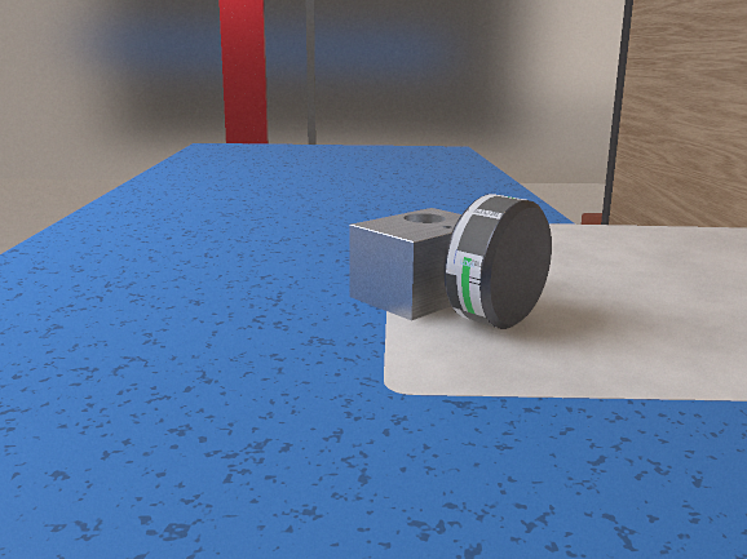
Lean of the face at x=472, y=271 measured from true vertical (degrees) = 5
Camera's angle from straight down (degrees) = 71
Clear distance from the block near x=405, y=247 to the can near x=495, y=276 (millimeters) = 18
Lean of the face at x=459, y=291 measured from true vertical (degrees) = 16
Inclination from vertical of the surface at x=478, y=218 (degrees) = 51
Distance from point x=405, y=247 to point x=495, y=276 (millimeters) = 68
